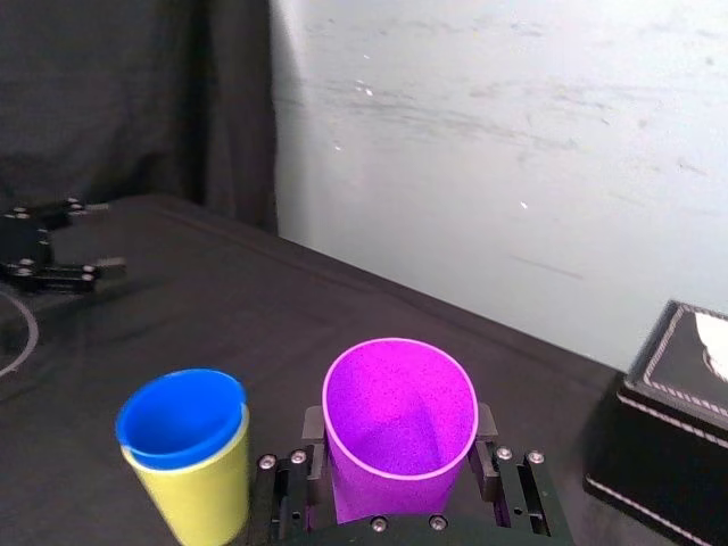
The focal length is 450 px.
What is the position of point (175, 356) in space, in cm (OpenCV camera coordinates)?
(-18.3, 7.3, 42.5)

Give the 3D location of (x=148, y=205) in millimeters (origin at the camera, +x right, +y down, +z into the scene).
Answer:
(-390, -133, 790)

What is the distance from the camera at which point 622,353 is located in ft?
2.162

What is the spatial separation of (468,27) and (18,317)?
26.79 inches

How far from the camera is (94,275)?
1.192 ft

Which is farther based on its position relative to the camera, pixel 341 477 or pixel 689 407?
pixel 689 407

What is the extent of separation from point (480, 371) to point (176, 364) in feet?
0.920

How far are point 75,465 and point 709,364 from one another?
42.6 cm

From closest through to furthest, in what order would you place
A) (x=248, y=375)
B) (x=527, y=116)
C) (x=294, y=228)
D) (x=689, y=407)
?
(x=689, y=407)
(x=248, y=375)
(x=527, y=116)
(x=294, y=228)

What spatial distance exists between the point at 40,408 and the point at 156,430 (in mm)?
182

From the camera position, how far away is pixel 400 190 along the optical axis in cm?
82.9

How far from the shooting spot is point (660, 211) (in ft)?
1.844

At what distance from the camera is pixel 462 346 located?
1.447 feet

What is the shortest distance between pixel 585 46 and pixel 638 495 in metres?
0.519

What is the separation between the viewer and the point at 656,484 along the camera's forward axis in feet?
0.864

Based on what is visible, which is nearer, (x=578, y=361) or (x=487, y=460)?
(x=487, y=460)

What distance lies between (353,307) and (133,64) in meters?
0.572

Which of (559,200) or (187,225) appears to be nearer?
(559,200)

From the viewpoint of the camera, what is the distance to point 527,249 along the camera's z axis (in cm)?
70.3

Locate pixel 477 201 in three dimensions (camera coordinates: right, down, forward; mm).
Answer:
(177, -128, 730)

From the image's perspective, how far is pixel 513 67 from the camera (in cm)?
61.9

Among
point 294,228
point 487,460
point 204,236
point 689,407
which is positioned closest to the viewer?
point 487,460

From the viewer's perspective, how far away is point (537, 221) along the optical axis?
675 mm
